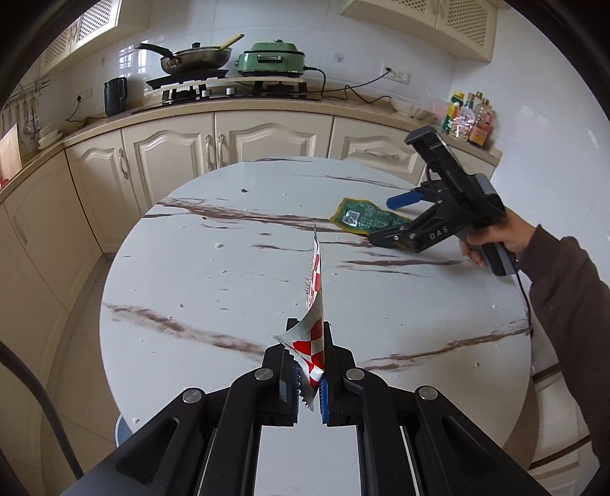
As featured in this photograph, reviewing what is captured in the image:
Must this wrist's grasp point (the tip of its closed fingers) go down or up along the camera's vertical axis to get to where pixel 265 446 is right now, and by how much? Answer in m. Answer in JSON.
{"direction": "down", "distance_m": 0.090}

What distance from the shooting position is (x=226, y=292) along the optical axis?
0.23 meters

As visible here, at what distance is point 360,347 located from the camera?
0.20 m

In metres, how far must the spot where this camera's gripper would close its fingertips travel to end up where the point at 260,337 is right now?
0.08

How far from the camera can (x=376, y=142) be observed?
800 millimetres

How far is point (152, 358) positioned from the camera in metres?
0.17

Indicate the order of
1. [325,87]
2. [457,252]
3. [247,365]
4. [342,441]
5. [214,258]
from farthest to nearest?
[325,87], [457,252], [214,258], [247,365], [342,441]

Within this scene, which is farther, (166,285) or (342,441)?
(166,285)

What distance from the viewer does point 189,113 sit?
0.65 metres

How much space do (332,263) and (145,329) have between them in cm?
20.6

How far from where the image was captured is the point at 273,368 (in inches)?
3.54

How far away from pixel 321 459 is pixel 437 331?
0.551 feet

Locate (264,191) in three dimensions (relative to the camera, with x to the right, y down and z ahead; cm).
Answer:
(-6.7, -12.1, 37.0)

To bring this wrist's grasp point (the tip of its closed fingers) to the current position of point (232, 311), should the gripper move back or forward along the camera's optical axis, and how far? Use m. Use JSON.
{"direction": "forward", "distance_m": 0.082}

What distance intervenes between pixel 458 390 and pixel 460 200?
8.20 inches

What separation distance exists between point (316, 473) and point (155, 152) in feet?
3.43

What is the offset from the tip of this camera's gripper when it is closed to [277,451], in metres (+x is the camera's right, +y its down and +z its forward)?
(-0.020, 0.093, 0.004)

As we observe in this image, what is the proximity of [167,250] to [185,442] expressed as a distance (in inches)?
10.00

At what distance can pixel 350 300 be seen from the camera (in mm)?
238

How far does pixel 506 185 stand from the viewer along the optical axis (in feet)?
2.65

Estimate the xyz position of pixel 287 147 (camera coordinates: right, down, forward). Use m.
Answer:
(-0.068, -0.437, 0.803)

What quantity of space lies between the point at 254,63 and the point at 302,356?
96.3 centimetres

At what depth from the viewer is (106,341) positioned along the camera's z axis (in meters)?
0.16

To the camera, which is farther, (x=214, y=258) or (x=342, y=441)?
(x=214, y=258)

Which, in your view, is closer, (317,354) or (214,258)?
(317,354)

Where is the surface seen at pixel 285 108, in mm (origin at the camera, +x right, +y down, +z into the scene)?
(-72, -539, 693)

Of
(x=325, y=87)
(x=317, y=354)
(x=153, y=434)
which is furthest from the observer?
(x=325, y=87)
